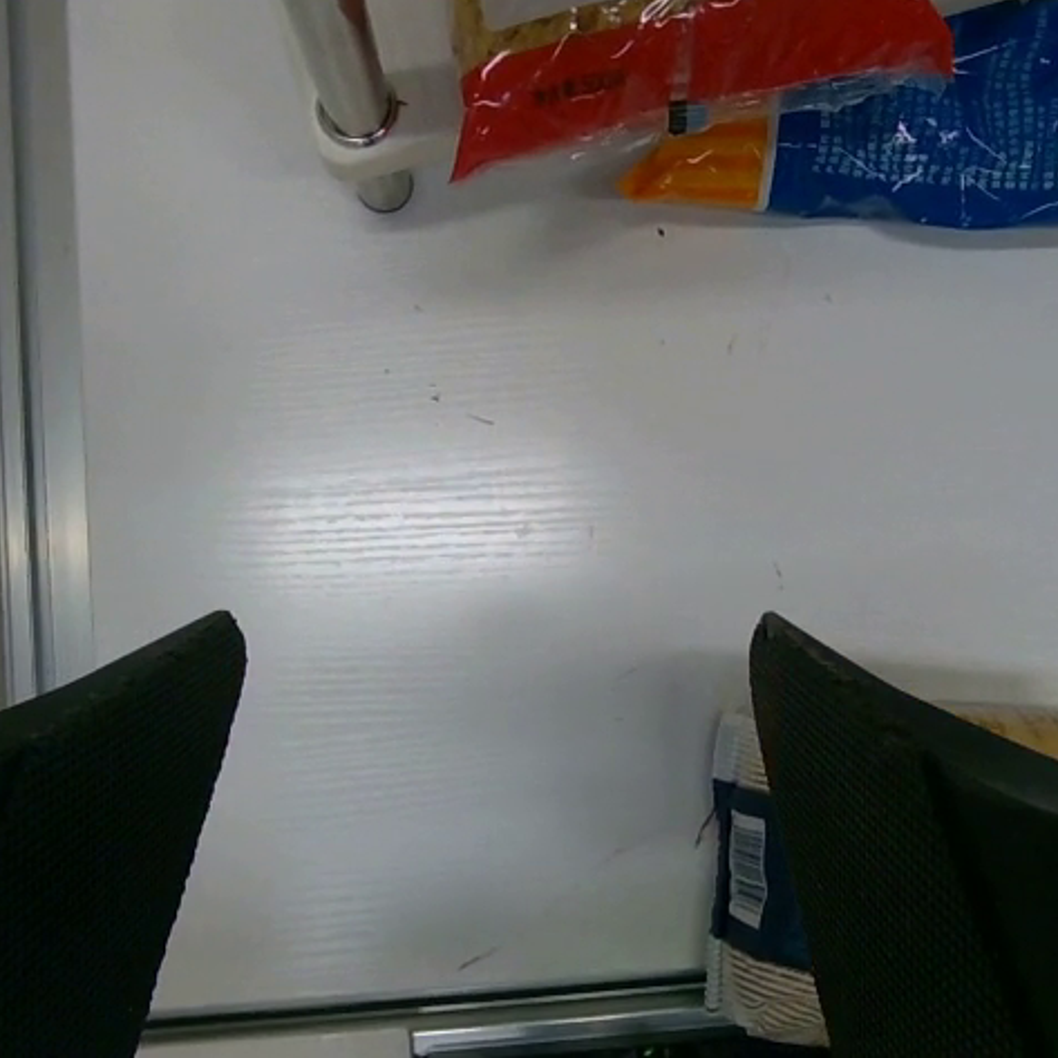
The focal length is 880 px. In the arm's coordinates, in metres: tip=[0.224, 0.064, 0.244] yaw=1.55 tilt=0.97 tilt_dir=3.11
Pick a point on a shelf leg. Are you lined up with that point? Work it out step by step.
Shelf leg: pixel (329, 16)
Spot straight below the gripper: (504, 616)
Gap right in the image ≈ -0.056 m
Gap up in the image ≈ 0.185 m
Image right, in the arm's axes = (cos(yaw), sin(yaw)) = (cos(1.55), sin(1.55)) = (0.021, 1.000)
Image up, in the arm's axes = (-sin(yaw), cos(yaw)) = (-1.000, 0.021)
Move = gap right × image right + gap up × image up = -0.056 × (0.021, 1.000) + 0.185 × (-1.000, 0.021) = (-0.186, -0.052) m
Target = tip + move = (0.224, 0.064) + (-0.186, -0.052) = (0.038, 0.012) m
Length of the move = √((-0.186)² + (-0.052)²) = 0.193 m
Lined up (within 0.02 m)? 0.193 ≥ 0.02, so no
